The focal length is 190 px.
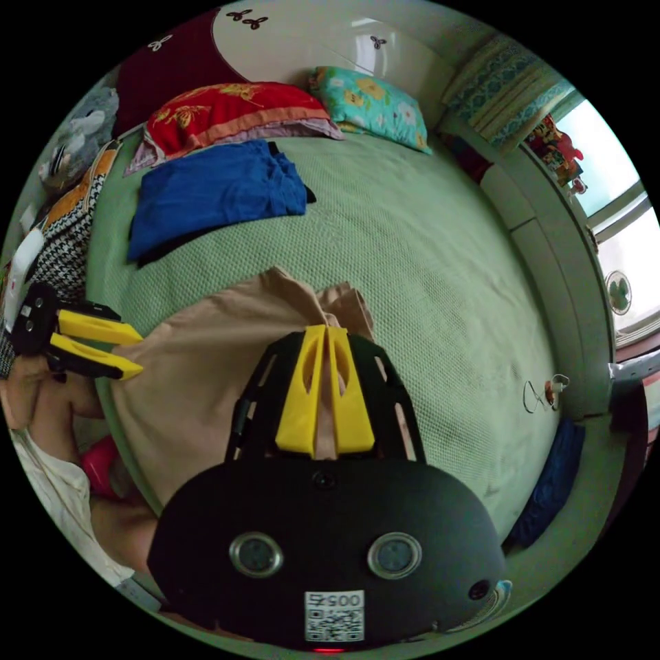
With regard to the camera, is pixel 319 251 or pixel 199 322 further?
pixel 319 251

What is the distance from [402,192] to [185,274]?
0.56m

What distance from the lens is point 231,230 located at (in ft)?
0.86

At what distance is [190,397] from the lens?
191 millimetres

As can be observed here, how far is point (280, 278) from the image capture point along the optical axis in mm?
251

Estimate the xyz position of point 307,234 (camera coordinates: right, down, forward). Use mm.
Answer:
(-42, -168, 302)

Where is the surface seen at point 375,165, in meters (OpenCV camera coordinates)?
(0.129, -0.507, 0.440)

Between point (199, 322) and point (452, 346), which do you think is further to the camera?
point (452, 346)

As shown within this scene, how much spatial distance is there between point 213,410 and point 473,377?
484mm

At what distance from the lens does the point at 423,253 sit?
38.1 cm

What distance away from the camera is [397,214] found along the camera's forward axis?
391 millimetres

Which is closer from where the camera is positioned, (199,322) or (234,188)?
(199,322)

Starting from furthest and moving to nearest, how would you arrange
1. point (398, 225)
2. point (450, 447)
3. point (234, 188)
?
point (398, 225), point (450, 447), point (234, 188)

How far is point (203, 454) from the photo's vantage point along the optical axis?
0.593 ft

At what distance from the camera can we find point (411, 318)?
12.80 inches

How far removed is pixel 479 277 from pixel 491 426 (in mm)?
416

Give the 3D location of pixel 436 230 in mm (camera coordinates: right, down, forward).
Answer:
(283, -277, 430)

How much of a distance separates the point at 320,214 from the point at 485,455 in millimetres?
657

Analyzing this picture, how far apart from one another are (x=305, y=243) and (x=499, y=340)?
57.4 centimetres

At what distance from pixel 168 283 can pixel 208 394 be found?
7.25 inches

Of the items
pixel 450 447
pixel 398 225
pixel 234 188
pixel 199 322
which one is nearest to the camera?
pixel 199 322

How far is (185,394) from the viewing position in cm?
19.0

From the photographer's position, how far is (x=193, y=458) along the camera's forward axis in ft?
0.57
